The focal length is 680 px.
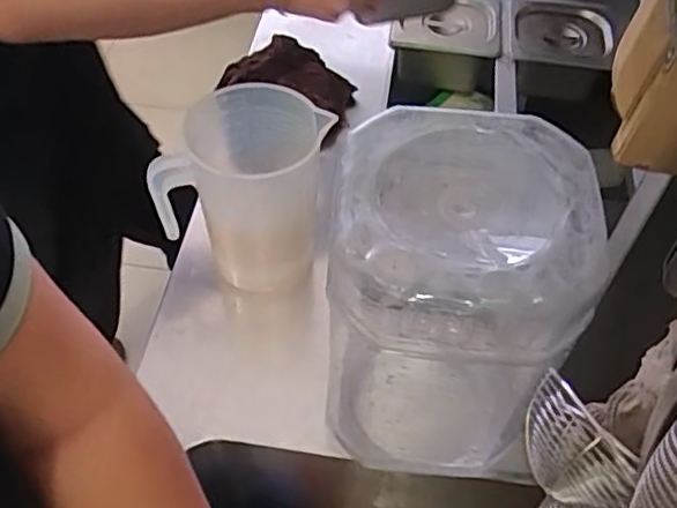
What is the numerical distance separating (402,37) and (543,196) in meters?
0.64

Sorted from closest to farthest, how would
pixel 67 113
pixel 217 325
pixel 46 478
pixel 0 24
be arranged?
pixel 46 478, pixel 0 24, pixel 217 325, pixel 67 113

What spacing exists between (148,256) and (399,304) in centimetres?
125.6

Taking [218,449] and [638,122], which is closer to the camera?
[638,122]

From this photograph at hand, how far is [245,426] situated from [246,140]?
292 millimetres

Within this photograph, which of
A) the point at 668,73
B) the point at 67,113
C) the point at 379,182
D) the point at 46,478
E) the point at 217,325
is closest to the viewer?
the point at 668,73

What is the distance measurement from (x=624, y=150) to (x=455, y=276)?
11.9 centimetres

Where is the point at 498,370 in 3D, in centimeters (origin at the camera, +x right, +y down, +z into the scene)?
(10.5, 7.6, 44.8)

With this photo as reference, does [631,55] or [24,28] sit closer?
[631,55]

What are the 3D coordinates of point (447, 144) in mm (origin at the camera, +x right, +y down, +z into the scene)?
(75, -75, 470)

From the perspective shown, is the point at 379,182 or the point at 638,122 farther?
the point at 379,182

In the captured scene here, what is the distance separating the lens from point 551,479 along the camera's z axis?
26.6 centimetres

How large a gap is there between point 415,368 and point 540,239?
11.9 cm

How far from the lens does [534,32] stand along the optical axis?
1.07m

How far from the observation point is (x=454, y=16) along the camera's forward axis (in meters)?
1.05

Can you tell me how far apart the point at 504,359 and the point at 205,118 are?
387mm

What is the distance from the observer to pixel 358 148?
46.6cm

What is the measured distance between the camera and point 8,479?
0.35 metres

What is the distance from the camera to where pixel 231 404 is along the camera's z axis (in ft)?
2.26

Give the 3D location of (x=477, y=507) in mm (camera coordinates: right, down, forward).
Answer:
(155, 282, 758)

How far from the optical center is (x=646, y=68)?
1.018 ft

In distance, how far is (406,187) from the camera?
1.489 feet

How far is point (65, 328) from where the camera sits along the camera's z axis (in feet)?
1.23
